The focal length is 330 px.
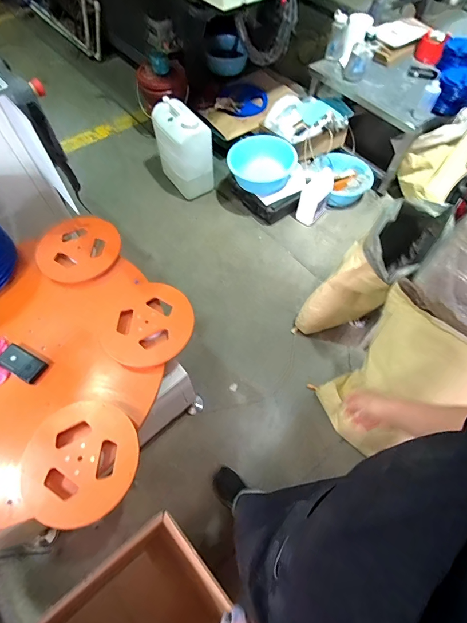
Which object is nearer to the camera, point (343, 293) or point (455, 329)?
point (455, 329)

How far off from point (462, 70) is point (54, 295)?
6.025 ft

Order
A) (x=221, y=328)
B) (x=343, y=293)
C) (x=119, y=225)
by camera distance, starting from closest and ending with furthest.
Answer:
(x=343, y=293) < (x=221, y=328) < (x=119, y=225)

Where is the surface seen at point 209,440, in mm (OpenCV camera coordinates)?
(-94, 494, 1253)

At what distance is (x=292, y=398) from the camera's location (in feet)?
4.377

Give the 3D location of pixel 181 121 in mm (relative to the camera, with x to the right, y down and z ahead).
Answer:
(-252, -922, 1583)

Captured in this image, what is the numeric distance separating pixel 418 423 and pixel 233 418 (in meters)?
0.862

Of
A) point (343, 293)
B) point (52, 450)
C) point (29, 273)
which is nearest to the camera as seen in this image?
point (52, 450)

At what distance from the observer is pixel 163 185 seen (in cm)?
187.4

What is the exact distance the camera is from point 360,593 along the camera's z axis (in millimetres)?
213

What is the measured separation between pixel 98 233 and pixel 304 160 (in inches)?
45.66

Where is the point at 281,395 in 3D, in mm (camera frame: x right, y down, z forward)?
(198, 346, 1337)

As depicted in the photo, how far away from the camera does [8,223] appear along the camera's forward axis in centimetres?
123.9

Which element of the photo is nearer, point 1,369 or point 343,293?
point 1,369

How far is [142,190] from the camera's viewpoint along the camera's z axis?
1.852m

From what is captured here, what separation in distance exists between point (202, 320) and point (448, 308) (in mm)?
937

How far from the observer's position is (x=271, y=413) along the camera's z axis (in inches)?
51.18

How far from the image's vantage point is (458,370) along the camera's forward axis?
2.846 feet

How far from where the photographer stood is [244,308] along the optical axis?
155.0 cm

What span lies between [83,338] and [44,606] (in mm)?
858

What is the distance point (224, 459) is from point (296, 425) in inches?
12.08

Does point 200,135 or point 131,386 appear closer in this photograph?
point 131,386

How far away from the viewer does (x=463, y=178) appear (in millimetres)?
1070
